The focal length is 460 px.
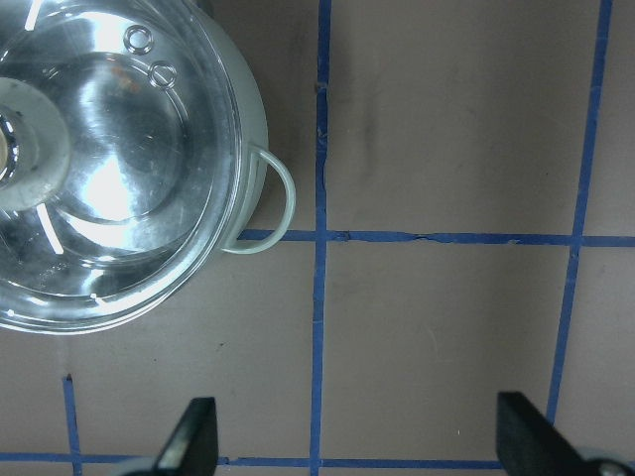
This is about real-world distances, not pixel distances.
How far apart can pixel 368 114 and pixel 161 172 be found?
18.0cm

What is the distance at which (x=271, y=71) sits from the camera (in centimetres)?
39.1

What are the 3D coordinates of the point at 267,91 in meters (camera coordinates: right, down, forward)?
(-0.045, -0.125, 0.395)

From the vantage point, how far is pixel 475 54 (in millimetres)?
389

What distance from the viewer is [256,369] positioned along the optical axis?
44.9 cm

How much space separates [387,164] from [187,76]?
18.0 centimetres

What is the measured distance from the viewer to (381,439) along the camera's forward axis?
465 millimetres

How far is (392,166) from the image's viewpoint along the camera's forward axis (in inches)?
16.08

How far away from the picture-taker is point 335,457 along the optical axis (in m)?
0.470

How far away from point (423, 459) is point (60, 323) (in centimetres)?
36.6

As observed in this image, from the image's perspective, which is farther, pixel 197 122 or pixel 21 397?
pixel 21 397

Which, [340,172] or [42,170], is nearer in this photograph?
[42,170]

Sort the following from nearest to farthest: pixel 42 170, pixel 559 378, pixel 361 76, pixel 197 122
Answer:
pixel 42 170, pixel 197 122, pixel 361 76, pixel 559 378

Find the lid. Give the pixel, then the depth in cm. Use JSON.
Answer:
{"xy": [118, 178], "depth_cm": 37.1}

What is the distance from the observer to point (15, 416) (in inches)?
18.03

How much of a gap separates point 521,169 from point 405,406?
25.1 centimetres

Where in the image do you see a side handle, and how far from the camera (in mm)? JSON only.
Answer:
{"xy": [290, 189], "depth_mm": 292}

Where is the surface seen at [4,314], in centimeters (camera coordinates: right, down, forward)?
(-20.4, 5.0, 29.8)

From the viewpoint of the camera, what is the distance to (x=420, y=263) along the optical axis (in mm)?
427
